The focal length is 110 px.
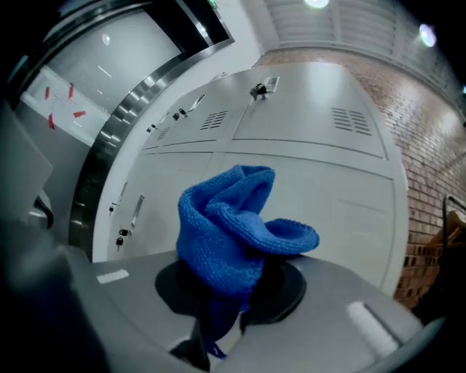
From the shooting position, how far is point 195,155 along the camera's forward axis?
0.757ft

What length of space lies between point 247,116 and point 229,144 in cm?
8.2

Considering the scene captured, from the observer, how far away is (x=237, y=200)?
7.5cm

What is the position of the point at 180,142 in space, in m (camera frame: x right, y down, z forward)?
(-0.156, -0.126, 0.289)

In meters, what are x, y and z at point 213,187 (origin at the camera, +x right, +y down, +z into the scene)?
(-0.015, 0.001, 0.080)

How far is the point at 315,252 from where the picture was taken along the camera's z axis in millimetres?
89

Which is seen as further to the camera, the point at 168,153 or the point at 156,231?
the point at 168,153

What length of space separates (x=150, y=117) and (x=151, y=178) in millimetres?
552

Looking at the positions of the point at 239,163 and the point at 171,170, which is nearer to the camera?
the point at 239,163

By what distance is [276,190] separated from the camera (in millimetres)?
132

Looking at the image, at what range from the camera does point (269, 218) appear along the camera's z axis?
0.406ft

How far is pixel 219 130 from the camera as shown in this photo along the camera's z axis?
0.752 feet

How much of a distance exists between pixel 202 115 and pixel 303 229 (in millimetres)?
376

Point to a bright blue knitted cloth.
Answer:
(233, 226)

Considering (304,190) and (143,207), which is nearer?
(304,190)

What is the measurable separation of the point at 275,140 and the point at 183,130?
0.967ft

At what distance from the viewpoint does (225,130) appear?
8.68 inches

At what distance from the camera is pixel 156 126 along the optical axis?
0.530 m
